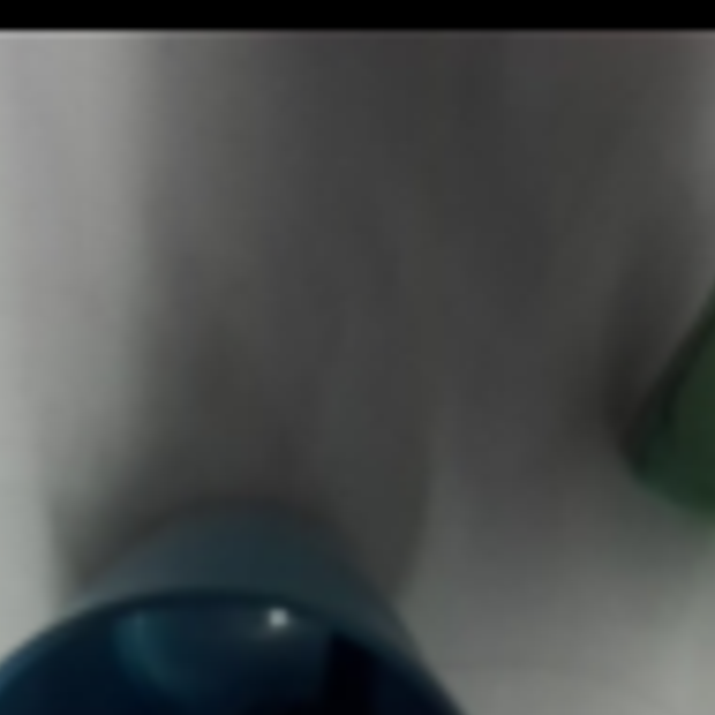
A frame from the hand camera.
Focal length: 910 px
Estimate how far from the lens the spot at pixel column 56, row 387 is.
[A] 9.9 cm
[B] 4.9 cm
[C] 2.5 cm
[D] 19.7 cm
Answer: [D]
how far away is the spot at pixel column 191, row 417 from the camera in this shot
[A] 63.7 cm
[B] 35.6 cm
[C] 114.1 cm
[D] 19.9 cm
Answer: [D]
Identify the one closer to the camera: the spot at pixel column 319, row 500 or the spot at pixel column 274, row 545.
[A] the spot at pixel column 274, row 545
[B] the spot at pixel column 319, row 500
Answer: [A]
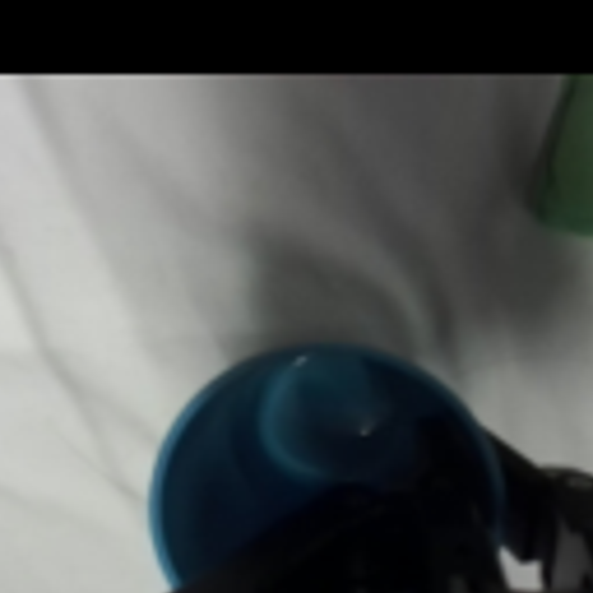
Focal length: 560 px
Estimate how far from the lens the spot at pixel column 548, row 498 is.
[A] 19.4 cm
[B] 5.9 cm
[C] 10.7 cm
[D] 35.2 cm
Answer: [C]
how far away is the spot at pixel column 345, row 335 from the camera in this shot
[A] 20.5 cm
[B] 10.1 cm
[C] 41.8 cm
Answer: [A]
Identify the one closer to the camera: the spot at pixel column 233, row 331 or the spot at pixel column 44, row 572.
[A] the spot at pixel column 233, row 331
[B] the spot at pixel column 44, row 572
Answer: [A]
